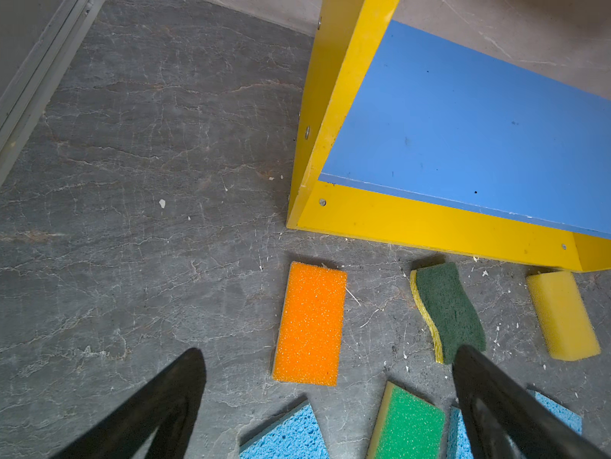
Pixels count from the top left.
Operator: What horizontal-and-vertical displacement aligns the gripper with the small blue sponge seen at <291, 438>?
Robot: 1.5 inches left / 8.1 inches down
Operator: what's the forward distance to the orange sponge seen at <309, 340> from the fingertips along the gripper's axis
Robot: ~5.1 inches
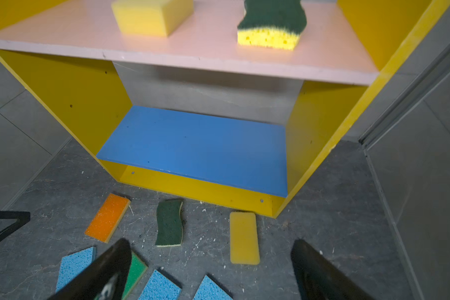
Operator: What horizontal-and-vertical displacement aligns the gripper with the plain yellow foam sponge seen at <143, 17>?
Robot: 3.2 inches left / 5.1 inches up
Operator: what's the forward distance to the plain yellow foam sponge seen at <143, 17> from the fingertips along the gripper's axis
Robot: ~6.7 inches
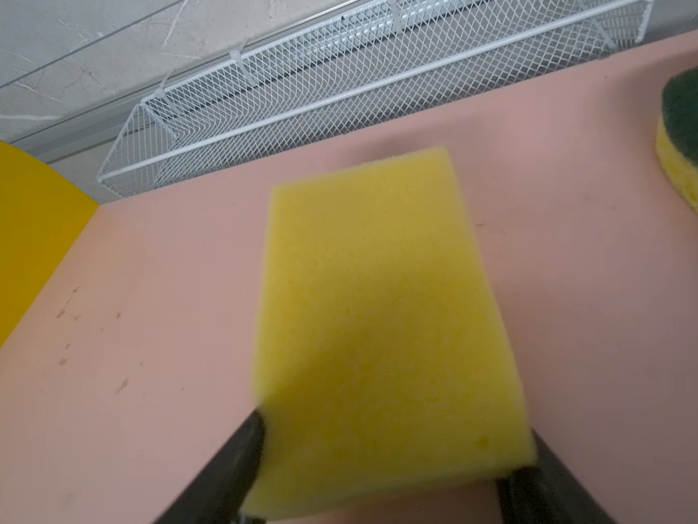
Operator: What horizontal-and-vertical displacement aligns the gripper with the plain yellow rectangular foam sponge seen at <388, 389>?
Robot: 0.0 inches left / 0.7 inches up
